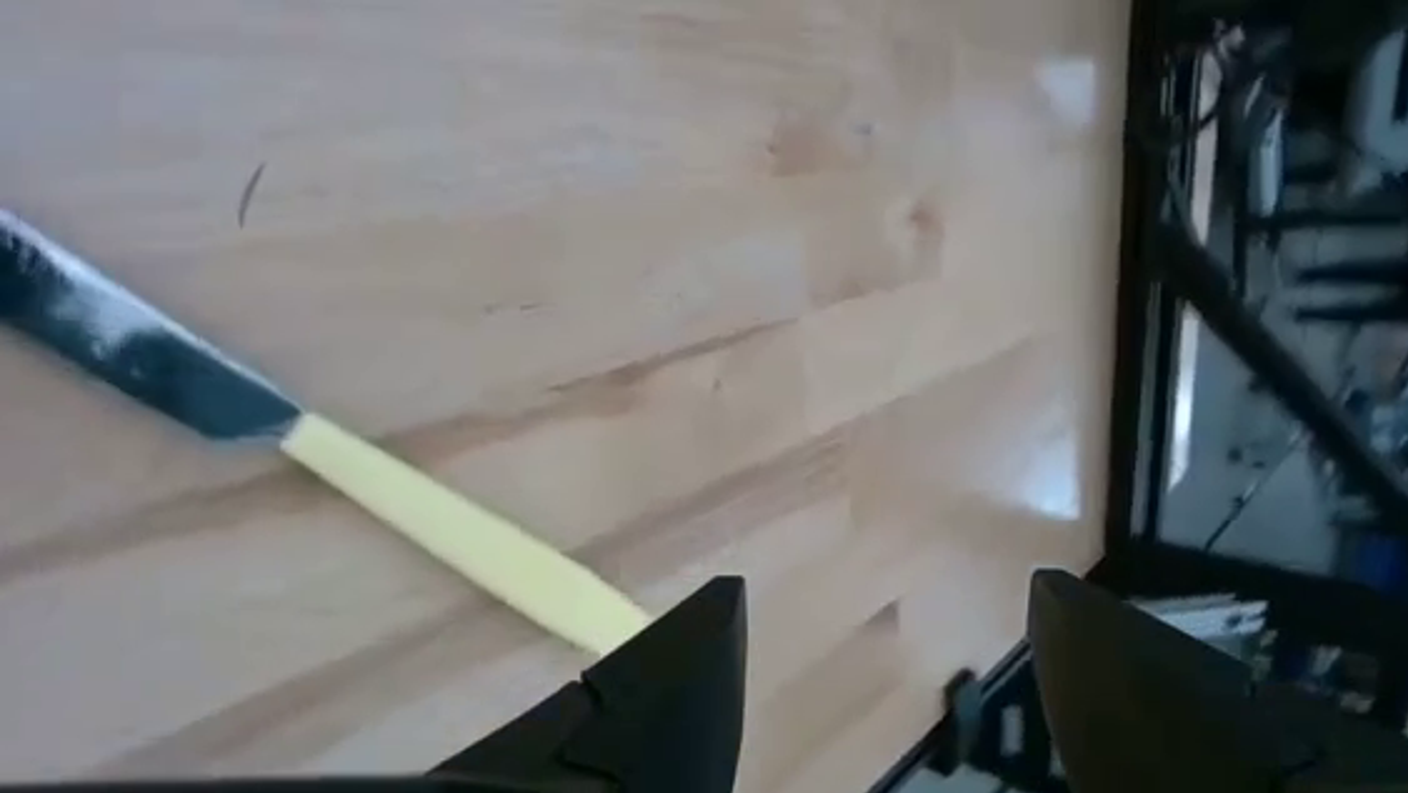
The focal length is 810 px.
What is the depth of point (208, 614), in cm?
16.3
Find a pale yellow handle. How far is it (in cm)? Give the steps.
Pixel: (481, 546)
Edges: (445, 562), (480, 507)
Size in the image = sqrt((480 - 445)**2 + (562 - 507)**2) = 65 px
Physical size ~ 1.5 cm
Depth = focal length * physical size / size in the image = 810 * 1.5 / 65 = 18.7 cm
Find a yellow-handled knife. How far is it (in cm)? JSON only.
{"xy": [68, 308], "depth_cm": 13.8}
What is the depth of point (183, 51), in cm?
14.5
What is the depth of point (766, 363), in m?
0.276
